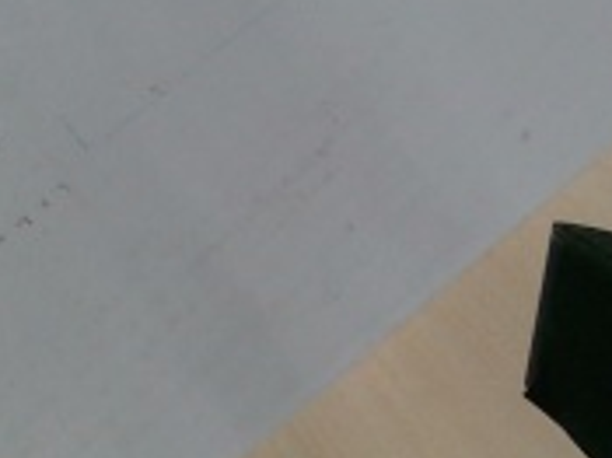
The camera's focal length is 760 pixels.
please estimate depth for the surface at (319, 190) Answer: Somewhere near 28.9 cm.
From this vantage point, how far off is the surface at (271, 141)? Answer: About 28.3 cm.
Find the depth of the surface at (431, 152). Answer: Around 30.3 cm.
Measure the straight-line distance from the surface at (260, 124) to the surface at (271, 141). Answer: It's about 0.7 cm.
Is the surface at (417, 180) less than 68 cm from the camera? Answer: Yes
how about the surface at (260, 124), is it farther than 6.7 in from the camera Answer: Yes
